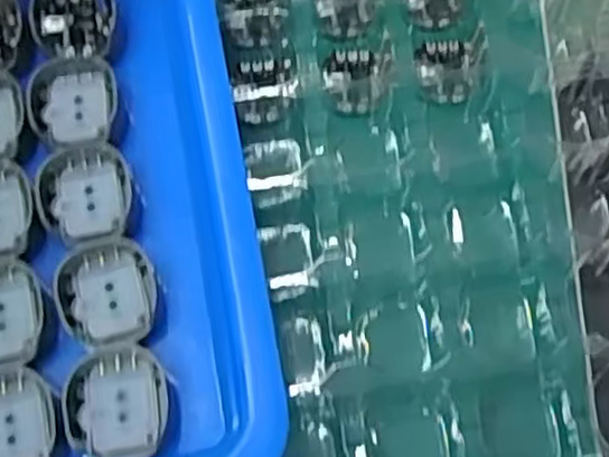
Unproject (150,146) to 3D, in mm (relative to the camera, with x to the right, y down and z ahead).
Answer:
(-45, -24, 234)

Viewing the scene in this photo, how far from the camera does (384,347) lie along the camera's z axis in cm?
23.6

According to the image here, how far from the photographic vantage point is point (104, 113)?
9.17 inches

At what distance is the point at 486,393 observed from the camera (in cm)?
22.0

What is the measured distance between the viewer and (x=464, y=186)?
0.843ft

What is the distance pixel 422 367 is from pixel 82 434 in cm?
9.5

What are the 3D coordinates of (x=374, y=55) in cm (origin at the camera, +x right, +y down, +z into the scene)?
(2.5, -6.0, 27.6)

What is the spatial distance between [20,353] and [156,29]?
10.5 cm

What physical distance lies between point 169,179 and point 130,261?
2.9 cm

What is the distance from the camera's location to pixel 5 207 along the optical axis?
222 millimetres

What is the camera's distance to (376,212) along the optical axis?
25.7 centimetres

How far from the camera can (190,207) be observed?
23.0 cm

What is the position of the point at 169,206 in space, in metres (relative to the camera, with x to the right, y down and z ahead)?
(-0.038, -0.006, 0.229)

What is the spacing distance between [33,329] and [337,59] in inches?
5.30

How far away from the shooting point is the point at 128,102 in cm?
23.6

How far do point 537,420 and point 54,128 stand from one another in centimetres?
15.8

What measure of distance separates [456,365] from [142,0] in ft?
0.479

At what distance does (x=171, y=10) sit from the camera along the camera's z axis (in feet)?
0.820
